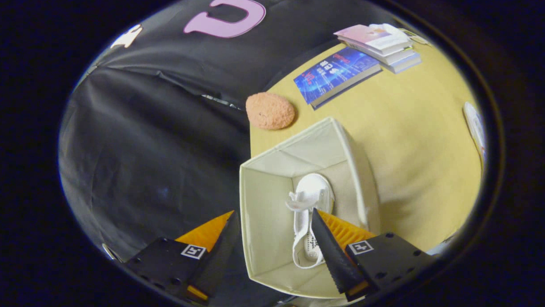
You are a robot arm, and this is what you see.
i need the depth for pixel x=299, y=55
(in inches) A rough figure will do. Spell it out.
twenty-two inches
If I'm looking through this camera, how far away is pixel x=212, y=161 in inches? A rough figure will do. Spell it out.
twenty-four inches
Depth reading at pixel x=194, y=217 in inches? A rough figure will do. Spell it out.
seventeen inches
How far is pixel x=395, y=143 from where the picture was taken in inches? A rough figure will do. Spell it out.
nine inches
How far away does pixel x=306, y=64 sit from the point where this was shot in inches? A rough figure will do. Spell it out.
twenty inches
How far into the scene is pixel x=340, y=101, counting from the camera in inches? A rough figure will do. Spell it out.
fourteen inches
